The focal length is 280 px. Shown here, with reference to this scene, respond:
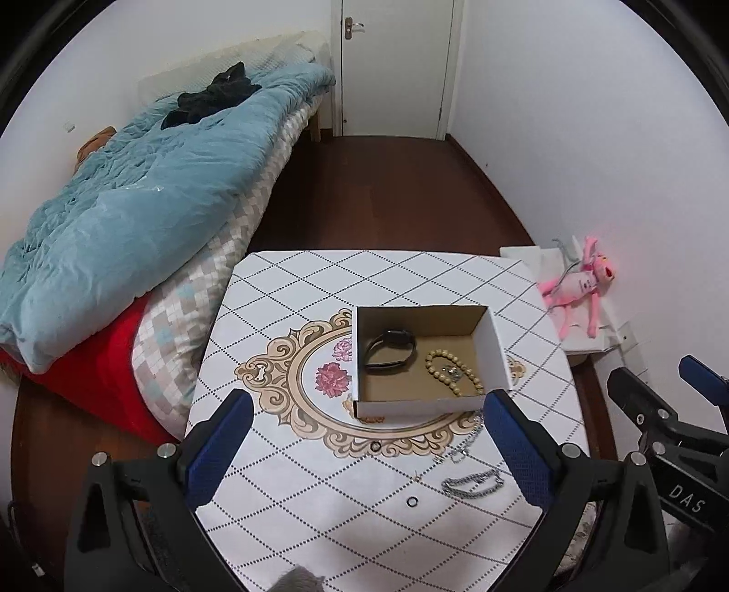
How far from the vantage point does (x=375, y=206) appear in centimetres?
133.6

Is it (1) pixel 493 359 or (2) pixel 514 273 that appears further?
(2) pixel 514 273

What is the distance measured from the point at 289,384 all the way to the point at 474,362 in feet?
0.836

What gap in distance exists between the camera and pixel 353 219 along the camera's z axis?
126.3 cm

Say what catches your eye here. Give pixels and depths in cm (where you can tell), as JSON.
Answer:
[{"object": "thin silver chain", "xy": [465, 444]}, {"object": "thick silver chain", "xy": [474, 482]}, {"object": "cream bead bracelet", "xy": [454, 378]}, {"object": "pink plush toy", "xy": [581, 287], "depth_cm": 69.5}, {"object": "door", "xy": [392, 64]}, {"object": "patterned table", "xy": [319, 283], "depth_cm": 44.8}]

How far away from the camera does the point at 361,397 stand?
338 mm

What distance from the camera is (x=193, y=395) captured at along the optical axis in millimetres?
355

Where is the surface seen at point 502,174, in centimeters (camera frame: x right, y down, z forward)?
(75.7, -75.1, 129.2)

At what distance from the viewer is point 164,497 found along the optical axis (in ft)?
0.144

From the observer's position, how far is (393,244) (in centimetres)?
117.5

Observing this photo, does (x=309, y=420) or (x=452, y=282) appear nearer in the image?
(x=309, y=420)

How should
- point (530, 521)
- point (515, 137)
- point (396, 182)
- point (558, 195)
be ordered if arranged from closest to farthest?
point (530, 521)
point (558, 195)
point (515, 137)
point (396, 182)

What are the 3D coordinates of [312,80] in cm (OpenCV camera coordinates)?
(-28.9, -121.7, 110.0)

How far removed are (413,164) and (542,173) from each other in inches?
36.80

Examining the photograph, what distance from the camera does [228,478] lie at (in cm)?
26.5

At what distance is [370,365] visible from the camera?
34.6 cm

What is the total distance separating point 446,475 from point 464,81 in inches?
88.90

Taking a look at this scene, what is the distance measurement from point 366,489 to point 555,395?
30.2 centimetres
